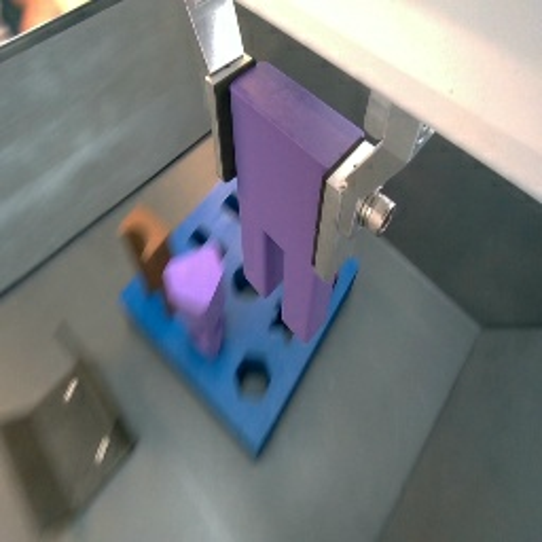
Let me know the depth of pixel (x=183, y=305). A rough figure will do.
31 centimetres
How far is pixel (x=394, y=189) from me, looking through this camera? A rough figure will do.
49 centimetres
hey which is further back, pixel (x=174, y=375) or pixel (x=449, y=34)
pixel (x=174, y=375)
